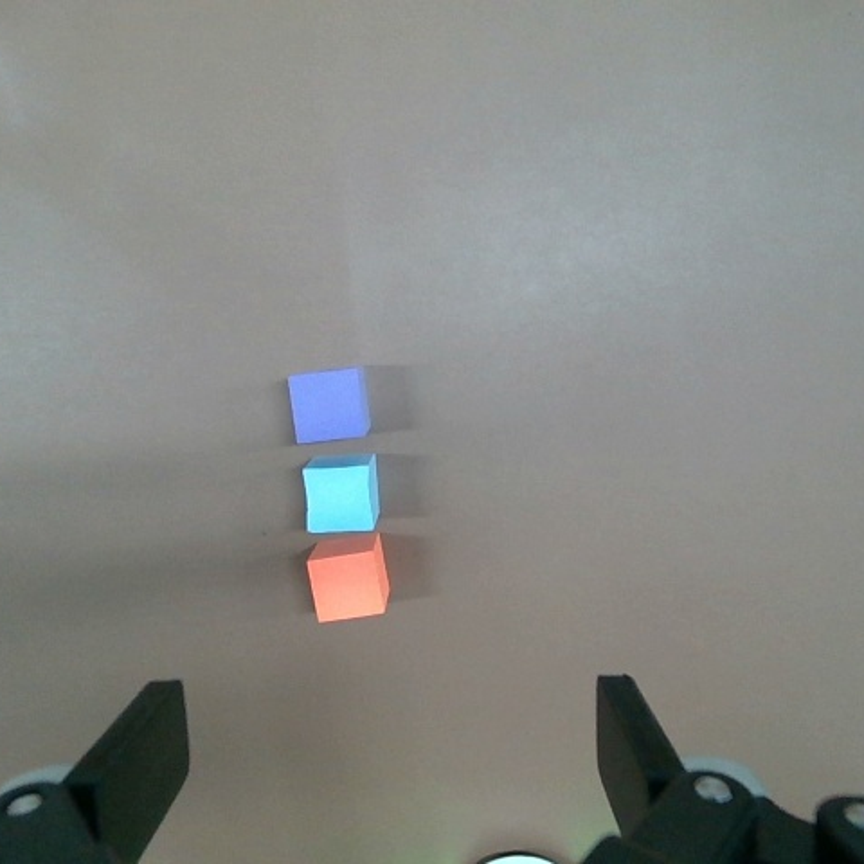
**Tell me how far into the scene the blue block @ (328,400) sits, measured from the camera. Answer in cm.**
about 60.7cm

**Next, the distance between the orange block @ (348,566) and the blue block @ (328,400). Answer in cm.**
about 15.2cm

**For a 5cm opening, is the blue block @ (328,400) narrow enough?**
no

